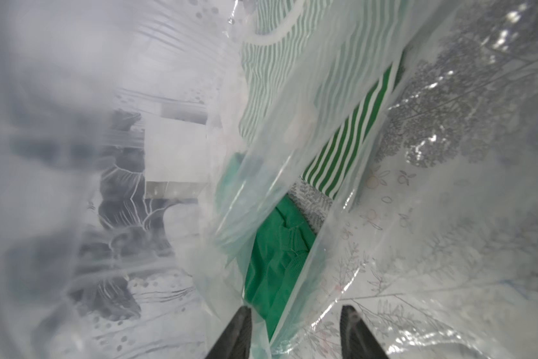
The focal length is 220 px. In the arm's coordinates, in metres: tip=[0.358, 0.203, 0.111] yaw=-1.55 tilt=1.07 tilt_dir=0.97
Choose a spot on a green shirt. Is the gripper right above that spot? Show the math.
Green shirt: at (277, 255)
Spot straight below the gripper: (413, 280)
Error right in the picture ≈ -0.174 m
Error up in the picture ≈ -0.010 m, after correcting for the viewing angle (in raw pixels, the point is above the landing spot)
Picture right, in the arm's axes = (cos(yaw), sin(yaw)) = (cos(-1.55), sin(-1.55)) = (0.021, -1.000)
Picture up, in the arm's axes = (-sin(yaw), cos(yaw)) = (1.000, 0.021)
Move = error right × picture right + error up × picture up = -0.174 × (0.021, -1.000) + (-0.010) × (1.000, 0.021) = (-0.014, 0.174) m
Target = tip + move = (0.358, 0.203) + (-0.014, 0.174) = (0.344, 0.377) m
Distance to move = √((-0.014)² + 0.174²) = 0.175 m
Lined up (within 0.02 m)? 0.175 ≥ 0.02, so no
